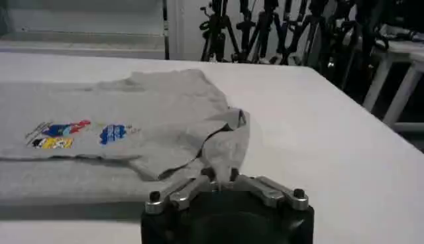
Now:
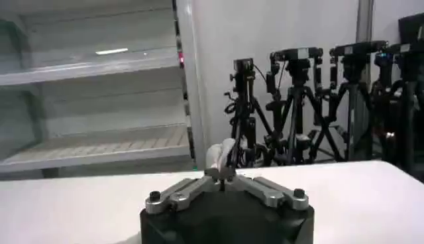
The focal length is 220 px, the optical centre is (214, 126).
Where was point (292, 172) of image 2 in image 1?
[244, 66]
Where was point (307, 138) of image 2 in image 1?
[268, 62]
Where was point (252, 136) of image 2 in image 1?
[221, 49]
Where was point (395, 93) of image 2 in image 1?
[347, 34]
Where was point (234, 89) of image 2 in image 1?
[210, 4]
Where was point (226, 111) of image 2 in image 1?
[201, 27]
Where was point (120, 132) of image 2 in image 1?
[95, 35]
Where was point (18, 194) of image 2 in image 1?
[16, 59]
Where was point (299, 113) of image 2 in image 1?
[265, 37]
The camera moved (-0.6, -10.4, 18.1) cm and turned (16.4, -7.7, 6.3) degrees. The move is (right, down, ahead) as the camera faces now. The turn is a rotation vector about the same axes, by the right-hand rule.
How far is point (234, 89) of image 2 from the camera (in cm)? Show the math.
Match in image 1: (210, 4)
Lens distortion: small
With the camera's turn undone = (210, 4) rotated by (-16.4, 7.7, -6.3) degrees = (230, 76)
Shift in y = 76 - 89 = -13 px
Pixels from centre = 76 - 126 = -50 px
Depth = (focal length · move down - pixels from centre · move ahead) / shift = (220 · (-10.4) - (-50) · 18.1) / (-13) = (-2288 - (-905)) / (-13) = -1383 / (-13) = 106.4 cm
